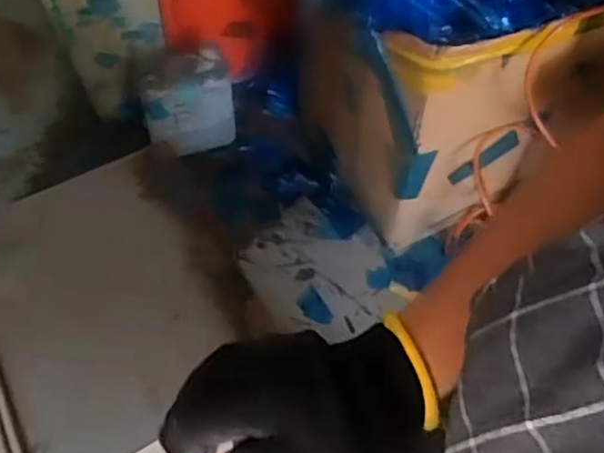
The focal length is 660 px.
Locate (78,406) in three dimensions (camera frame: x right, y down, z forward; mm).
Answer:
(-166, 133, 493)

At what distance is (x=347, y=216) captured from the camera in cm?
149.3

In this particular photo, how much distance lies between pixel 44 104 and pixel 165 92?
44.5cm

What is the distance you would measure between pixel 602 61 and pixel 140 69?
0.916m

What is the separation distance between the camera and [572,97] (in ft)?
4.138

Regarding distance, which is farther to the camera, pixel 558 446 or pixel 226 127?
pixel 226 127

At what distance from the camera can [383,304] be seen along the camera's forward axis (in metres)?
1.382

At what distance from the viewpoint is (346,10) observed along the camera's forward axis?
3.604 feet

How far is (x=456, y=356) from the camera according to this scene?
36.4cm

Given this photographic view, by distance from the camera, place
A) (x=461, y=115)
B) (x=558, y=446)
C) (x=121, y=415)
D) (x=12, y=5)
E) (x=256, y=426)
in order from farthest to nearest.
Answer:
(x=12, y=5)
(x=461, y=115)
(x=121, y=415)
(x=256, y=426)
(x=558, y=446)

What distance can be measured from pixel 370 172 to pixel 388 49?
1.369 ft

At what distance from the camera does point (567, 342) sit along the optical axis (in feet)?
0.757

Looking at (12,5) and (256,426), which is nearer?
(256,426)

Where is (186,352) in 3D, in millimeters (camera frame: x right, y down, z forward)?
(-91, 97, 518)

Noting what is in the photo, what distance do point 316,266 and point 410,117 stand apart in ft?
1.485

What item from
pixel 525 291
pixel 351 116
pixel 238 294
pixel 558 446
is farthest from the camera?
pixel 351 116

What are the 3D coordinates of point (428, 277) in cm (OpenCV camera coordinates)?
(26.6, 10.5, 144.7)

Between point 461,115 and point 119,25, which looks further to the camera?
point 119,25

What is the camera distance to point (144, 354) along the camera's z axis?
0.520m

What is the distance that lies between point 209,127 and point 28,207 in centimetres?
91.5

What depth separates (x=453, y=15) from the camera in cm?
98.8

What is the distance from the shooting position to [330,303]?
4.545ft

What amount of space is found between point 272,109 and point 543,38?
76.6 cm
